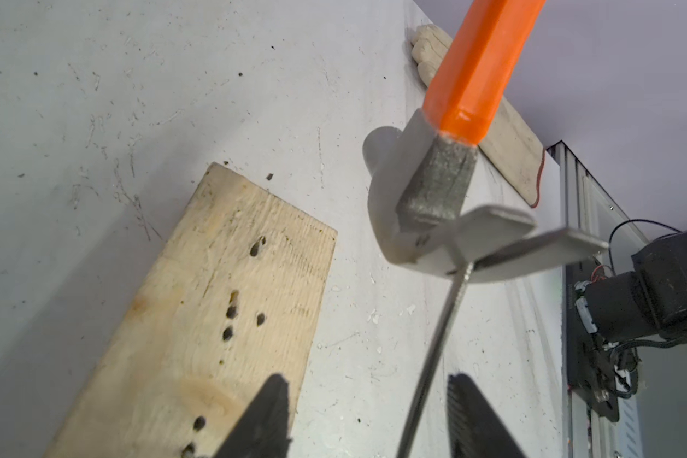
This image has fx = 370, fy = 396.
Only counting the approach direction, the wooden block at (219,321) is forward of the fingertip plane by 5.7 cm.
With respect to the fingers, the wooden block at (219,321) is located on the left.
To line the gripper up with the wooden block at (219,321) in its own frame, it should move 6.7 cm to the left and 3.5 cm down.
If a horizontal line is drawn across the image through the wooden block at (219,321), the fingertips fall below it.
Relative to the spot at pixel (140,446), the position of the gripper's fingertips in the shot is higher.
